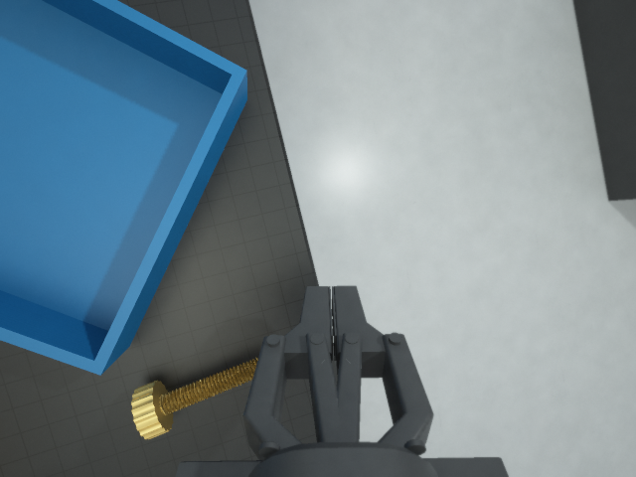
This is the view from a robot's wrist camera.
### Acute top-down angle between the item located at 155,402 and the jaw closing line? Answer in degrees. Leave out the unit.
18

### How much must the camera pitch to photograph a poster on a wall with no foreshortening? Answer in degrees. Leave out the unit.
79

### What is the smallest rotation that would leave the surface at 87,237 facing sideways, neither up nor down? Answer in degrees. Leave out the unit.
90

